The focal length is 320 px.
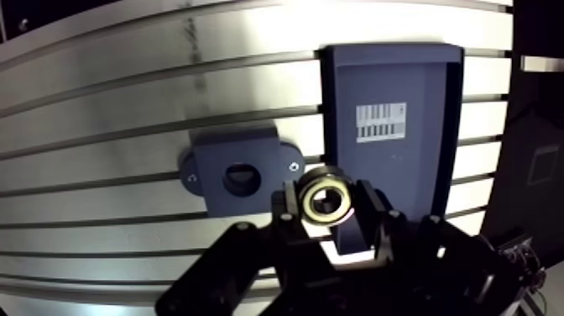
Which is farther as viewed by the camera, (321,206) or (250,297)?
(250,297)

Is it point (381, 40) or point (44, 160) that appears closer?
point (381, 40)

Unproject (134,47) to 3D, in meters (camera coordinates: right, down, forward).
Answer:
(-0.118, -0.099, 0.251)

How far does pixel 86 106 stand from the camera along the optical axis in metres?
0.271

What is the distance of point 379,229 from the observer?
13.4 centimetres

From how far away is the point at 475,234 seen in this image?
371 millimetres

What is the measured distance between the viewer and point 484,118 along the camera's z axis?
0.298m

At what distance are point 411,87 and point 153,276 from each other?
0.361 meters

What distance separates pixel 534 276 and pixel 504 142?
0.980 m

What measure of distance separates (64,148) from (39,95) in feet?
0.205

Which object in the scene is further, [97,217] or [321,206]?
[97,217]

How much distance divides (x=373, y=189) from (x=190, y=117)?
0.602 feet

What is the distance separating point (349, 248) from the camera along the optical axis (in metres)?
0.334

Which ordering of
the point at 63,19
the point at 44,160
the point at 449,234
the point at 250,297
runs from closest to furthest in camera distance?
the point at 449,234 → the point at 63,19 → the point at 44,160 → the point at 250,297

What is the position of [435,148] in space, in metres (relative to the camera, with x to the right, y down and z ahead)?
(0.171, -0.013, 0.303)

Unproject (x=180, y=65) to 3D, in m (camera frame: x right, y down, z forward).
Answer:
(-0.077, -0.082, 0.262)

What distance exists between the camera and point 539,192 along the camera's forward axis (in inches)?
62.14

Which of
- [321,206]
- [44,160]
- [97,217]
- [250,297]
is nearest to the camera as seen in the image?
[321,206]

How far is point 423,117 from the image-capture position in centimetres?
28.7

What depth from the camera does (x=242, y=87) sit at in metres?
0.275

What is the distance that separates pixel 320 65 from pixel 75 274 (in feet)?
1.323

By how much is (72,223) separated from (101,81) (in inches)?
7.30

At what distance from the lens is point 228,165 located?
0.914 feet
